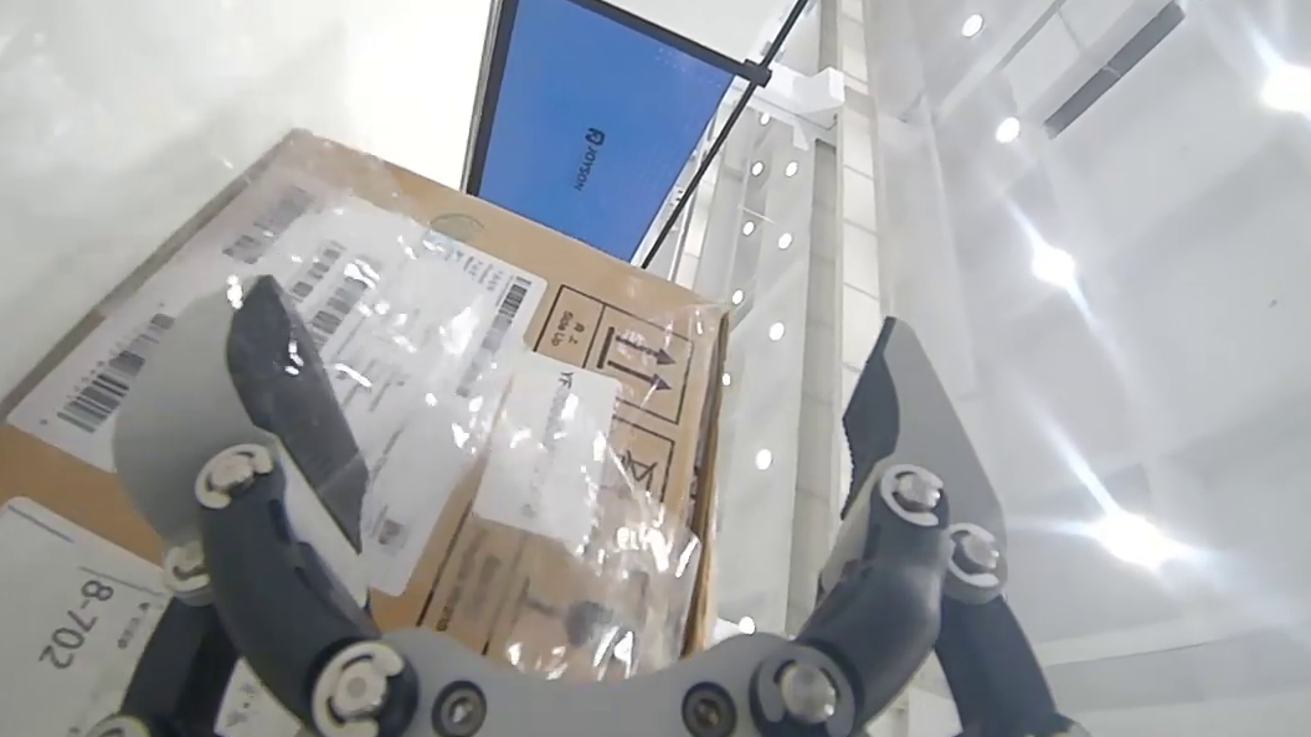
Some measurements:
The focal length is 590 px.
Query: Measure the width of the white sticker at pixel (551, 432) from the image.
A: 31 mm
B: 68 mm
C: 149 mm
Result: A
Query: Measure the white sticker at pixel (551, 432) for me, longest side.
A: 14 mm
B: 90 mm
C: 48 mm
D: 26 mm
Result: C
